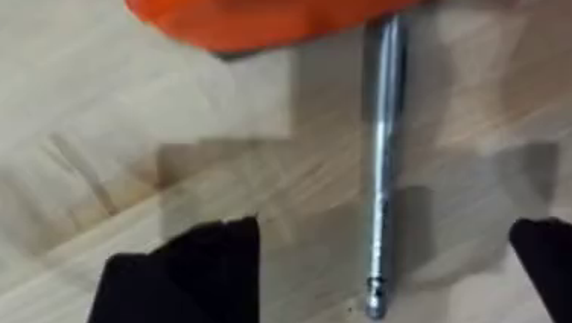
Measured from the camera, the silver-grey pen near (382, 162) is 24.7 cm away.
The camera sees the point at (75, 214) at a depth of 24.9 cm.
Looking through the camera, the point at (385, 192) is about 25.1 cm away.
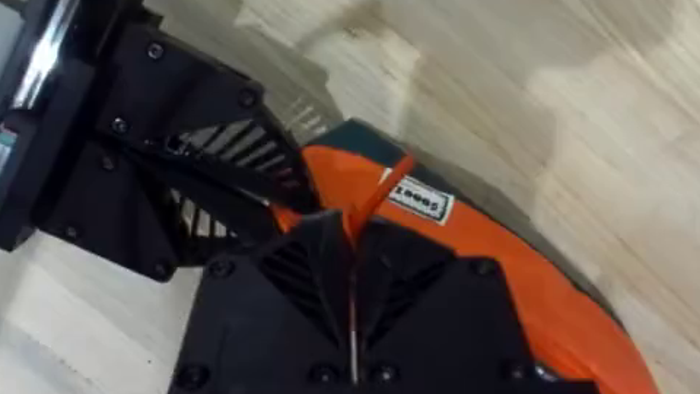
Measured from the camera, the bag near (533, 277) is 24.6 cm away.
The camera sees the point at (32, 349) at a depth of 35.5 cm.
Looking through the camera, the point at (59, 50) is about 17.1 cm away.
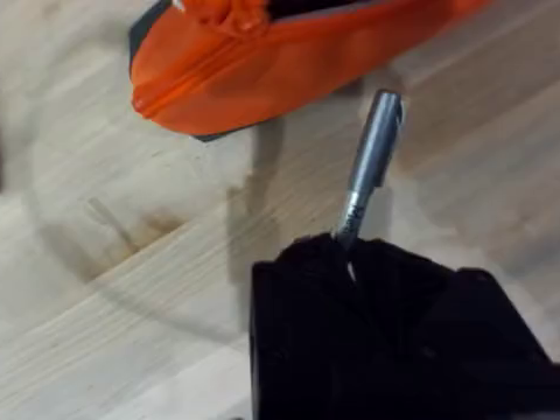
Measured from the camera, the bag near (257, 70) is 18.1 cm away.
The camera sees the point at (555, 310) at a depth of 32.7 cm.
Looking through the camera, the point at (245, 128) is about 26.4 cm away.
